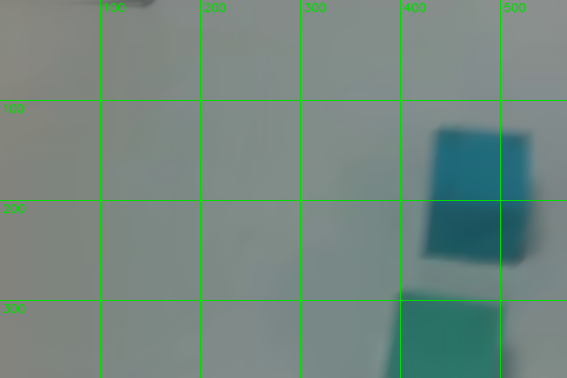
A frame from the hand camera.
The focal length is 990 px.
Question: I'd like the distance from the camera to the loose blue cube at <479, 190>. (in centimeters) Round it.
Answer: 40cm

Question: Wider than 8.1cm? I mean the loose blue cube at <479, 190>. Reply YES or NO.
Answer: NO

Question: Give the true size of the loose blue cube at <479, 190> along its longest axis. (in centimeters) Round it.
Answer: 6cm

